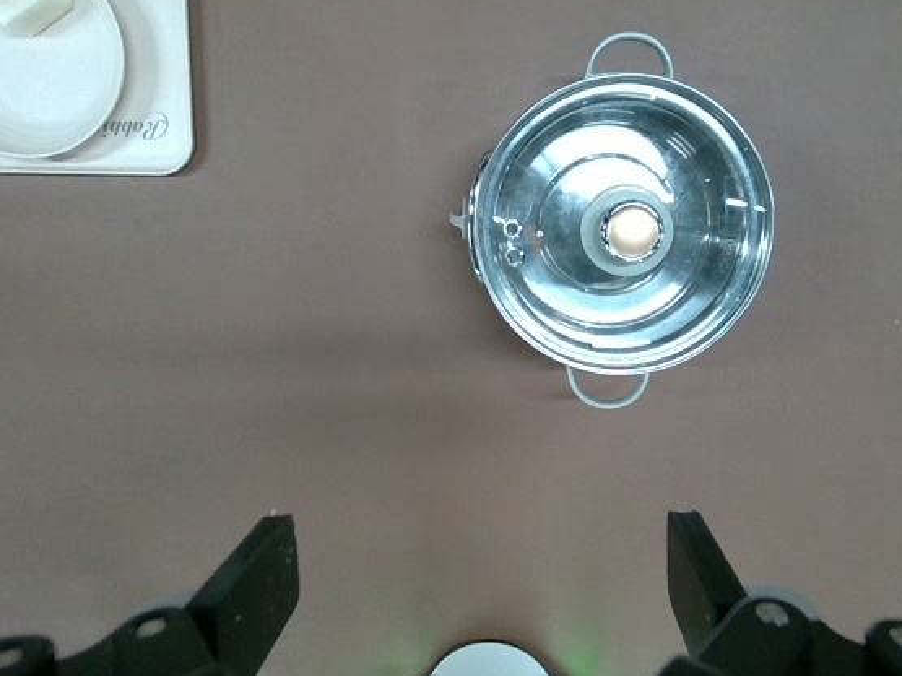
How far is the pot @ [615, 220] laterally from where the fingertips are? (in inches)
3.1 right
Up or down from the gripper's aim in the wrist cam: how far to the pot @ [615, 220]? (in inches)
3.1 up
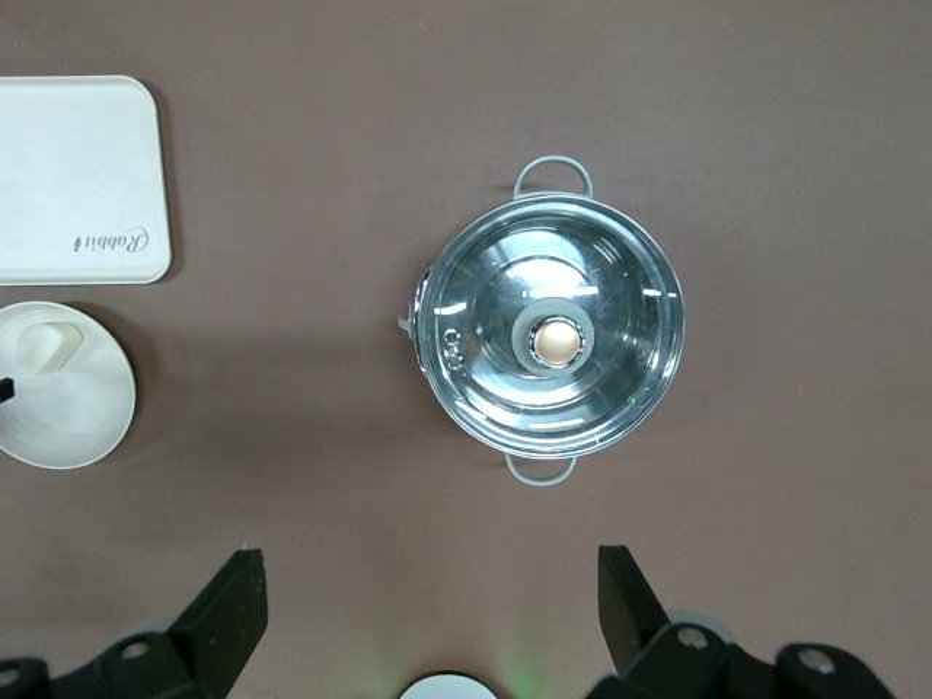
How far is the pot @ [542, 324] laterally from where the fingertips are? (in inches)
2.9 right
Up or down from the gripper's aim in the wrist cam: how far to the pot @ [542, 324]? (in inches)
1.9 up
